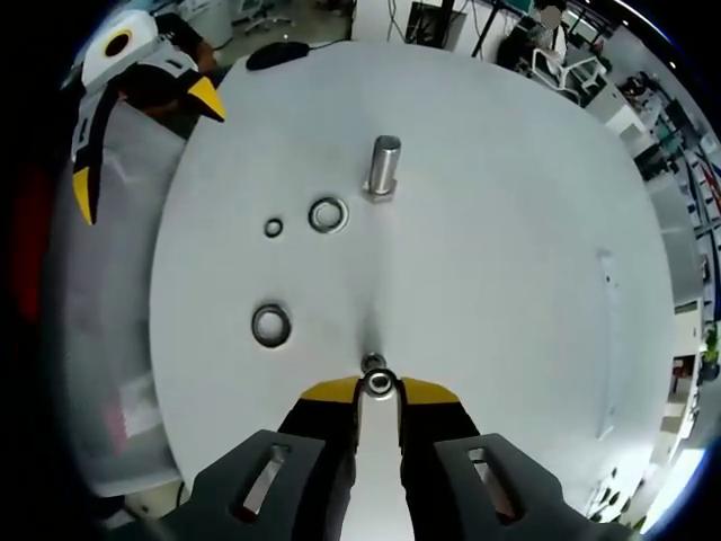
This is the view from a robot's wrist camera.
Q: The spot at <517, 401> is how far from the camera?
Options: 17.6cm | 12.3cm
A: 17.6cm
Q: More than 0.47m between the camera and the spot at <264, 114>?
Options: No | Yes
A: No
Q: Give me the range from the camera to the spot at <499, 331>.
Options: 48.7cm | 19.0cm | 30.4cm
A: 19.0cm
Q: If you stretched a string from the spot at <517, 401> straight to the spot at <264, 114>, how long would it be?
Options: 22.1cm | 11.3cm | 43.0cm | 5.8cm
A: 43.0cm
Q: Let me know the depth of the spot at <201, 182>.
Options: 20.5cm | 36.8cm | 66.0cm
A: 20.5cm
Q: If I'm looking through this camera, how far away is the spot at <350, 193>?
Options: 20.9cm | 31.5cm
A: 20.9cm
